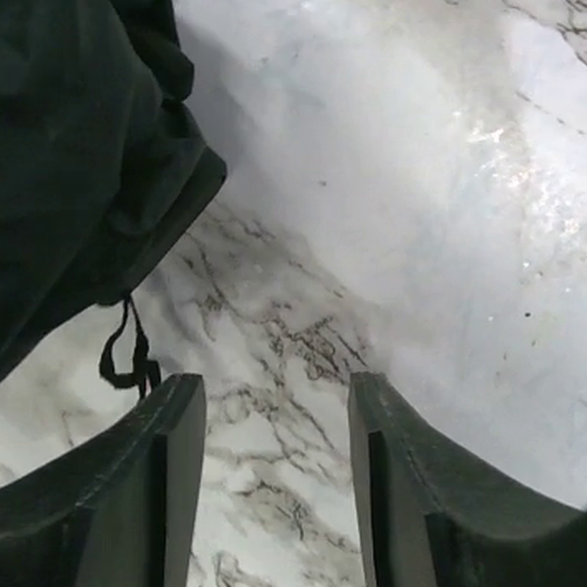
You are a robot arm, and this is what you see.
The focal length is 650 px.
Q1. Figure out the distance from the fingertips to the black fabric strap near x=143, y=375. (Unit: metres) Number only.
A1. 0.076

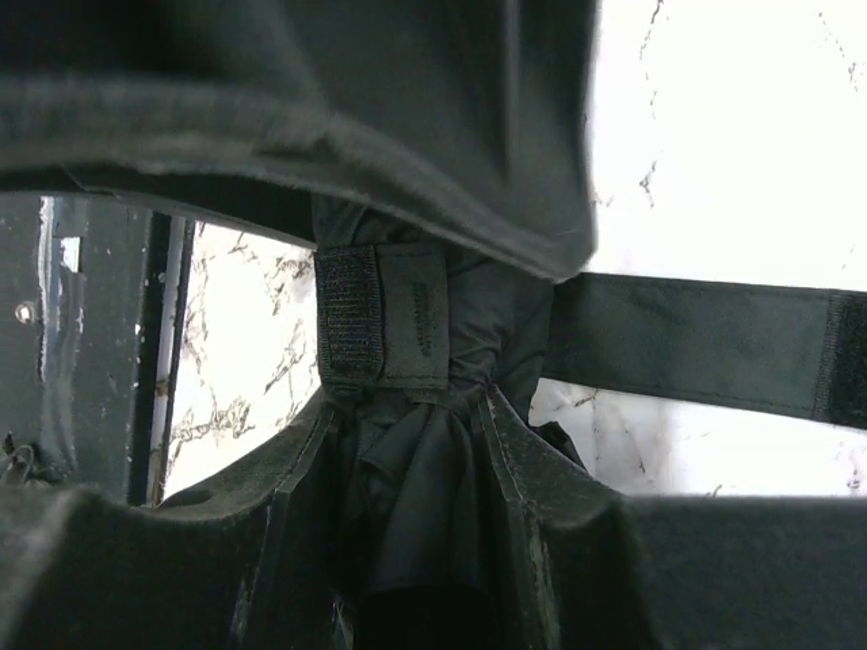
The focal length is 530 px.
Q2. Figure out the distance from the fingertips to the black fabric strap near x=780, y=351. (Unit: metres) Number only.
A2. 0.091

